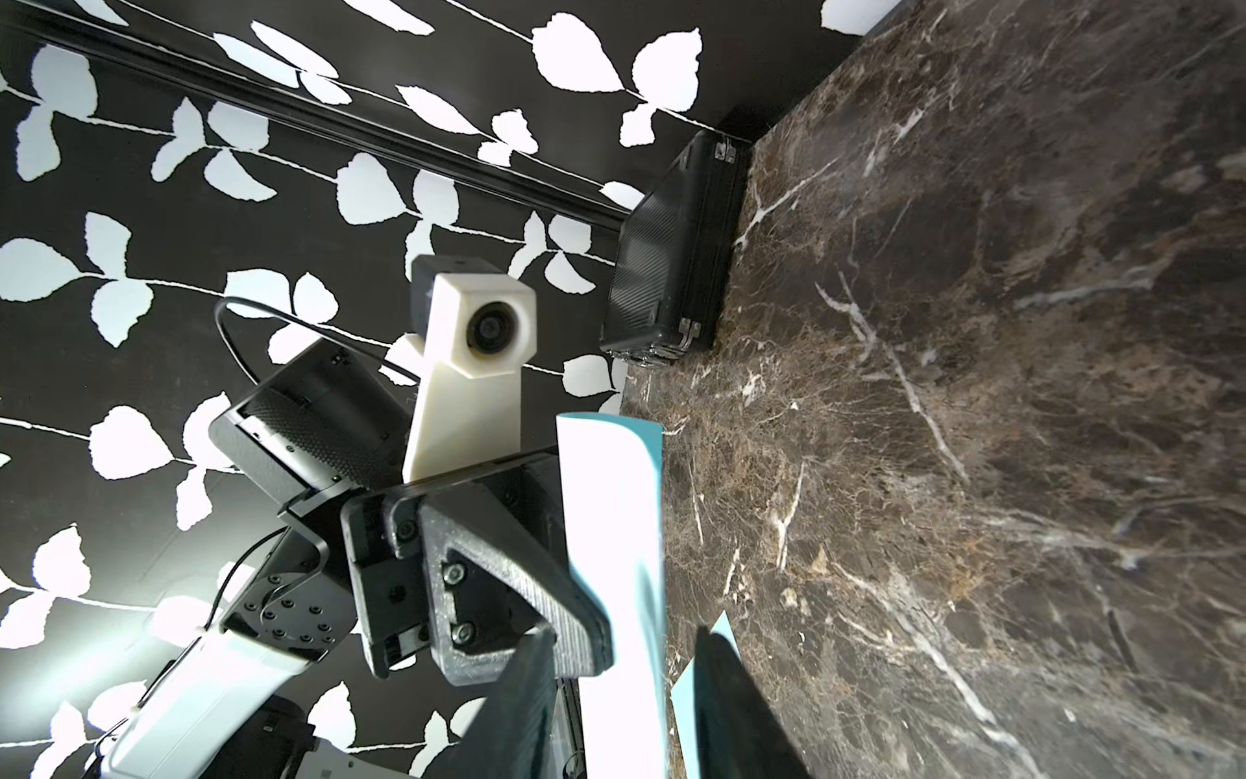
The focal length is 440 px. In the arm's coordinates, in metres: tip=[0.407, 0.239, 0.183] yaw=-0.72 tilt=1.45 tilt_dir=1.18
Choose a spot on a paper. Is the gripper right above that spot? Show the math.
Paper: at (607, 513)
Where the gripper would land: (1127, 716)
Gap right in the picture ≈ 0.001 m
Gap up in the picture ≈ 0.029 m
Picture right, in the arm's axes = (cos(yaw), sin(yaw)) = (cos(-0.72), sin(-0.72)) = (0.752, -0.659)
Picture up, in the arm's axes = (-sin(yaw), cos(yaw)) = (0.659, 0.752)
Move = gap right × picture right + gap up × picture up = 0.001 × (0.752, -0.659) + 0.029 × (0.659, 0.752) = (0.020, 0.021) m
Goal = tip + move = (0.407, 0.239) + (0.020, 0.021) = (0.427, 0.260) m
Length of the move = √(0.020² + 0.021²) = 0.029 m
Lined up (within 0.02 m)? 0.029 ≥ 0.02, so no
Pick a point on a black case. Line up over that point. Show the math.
Black case: at (673, 257)
Where the gripper would land: (1127, 716)
Gap right in the picture ≈ -0.102 m
Gap up in the picture ≈ 0.377 m
Picture right, in the arm's axes = (cos(yaw), sin(yaw)) = (cos(-0.72), sin(-0.72)) = (0.752, -0.659)
Picture up, in the arm's axes = (-sin(yaw), cos(yaw)) = (0.659, 0.752)
Move = gap right × picture right + gap up × picture up = -0.102 × (0.752, -0.659) + 0.377 × (0.659, 0.752) = (0.172, 0.351) m
Goal = tip + move = (0.407, 0.239) + (0.172, 0.351) = (0.579, 0.590) m
Length of the move = √(0.172² + 0.351²) = 0.391 m
Lined up before moving (within 0.02 m)? 0.391 ≥ 0.02, so no
